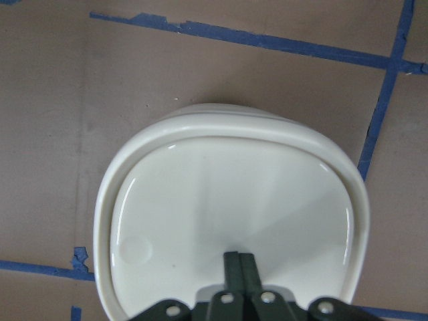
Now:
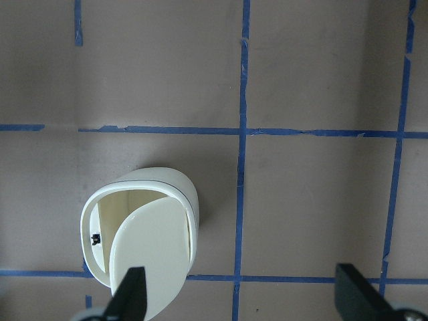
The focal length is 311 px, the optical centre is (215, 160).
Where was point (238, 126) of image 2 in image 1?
[388, 54]
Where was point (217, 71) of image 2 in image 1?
out of view
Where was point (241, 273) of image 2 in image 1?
hidden
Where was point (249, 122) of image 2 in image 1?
[409, 48]
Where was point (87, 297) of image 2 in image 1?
[74, 309]
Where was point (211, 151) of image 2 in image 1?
[330, 92]
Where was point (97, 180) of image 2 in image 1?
[116, 118]
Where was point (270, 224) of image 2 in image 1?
[396, 229]
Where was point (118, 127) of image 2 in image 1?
[168, 21]
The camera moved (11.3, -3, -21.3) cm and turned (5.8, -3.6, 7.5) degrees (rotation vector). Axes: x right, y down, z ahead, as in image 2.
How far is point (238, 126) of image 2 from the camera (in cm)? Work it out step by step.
Match in image 1: (388, 54)
Lens distortion: small
Without the rotation = (388, 54) rotated by (-5.8, 3.6, -7.5) degrees = (395, 62)
Shift in x = 395 - 238 = 157 px
Pixels from centre = 395 - 215 = 180 px
Depth = (focal length * move right - pixels from centre * move ahead) / shift = (311 * 11.3 - 180 * (-21.3)) / 157 = (3514.3 - (-3834)) / 157 = 7348.3 / 157 = 46.8 cm
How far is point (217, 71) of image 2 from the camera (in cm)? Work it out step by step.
Match in image 1: out of view, so can't triangulate
Depth by eye ≈ 45.7 cm
